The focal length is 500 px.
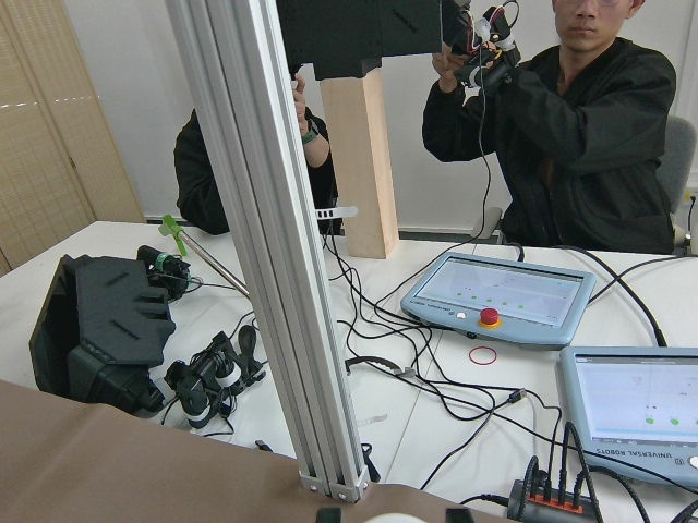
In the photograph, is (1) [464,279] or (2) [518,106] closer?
(1) [464,279]

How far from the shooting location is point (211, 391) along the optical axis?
771mm

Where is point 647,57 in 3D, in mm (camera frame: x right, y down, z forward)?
(656, -449, 1110)

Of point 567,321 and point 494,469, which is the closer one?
point 494,469

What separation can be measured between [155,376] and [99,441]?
25.0cm

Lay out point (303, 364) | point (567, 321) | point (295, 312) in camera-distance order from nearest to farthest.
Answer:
point (295, 312), point (303, 364), point (567, 321)

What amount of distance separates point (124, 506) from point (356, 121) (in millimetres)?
748

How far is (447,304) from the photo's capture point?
0.908m

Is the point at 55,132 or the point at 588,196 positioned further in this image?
the point at 55,132

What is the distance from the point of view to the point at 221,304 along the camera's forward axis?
107.2 cm

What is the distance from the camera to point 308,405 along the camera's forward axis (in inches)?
18.25

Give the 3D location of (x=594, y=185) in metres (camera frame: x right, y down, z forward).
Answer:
(0.581, -0.177, 1.199)

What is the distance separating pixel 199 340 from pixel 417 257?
49.3 cm

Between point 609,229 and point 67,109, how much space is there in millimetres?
2151

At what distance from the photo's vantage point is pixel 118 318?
2.728ft

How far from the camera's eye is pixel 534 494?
0.576 m

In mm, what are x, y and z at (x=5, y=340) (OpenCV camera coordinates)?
(-731, 171, 1067)

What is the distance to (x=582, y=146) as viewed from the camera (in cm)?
109.6

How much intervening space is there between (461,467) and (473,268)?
0.443 meters

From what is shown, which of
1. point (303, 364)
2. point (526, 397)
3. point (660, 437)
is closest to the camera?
point (303, 364)

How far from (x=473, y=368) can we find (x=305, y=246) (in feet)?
1.710

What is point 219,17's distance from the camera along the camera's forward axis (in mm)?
303

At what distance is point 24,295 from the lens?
123.3 centimetres
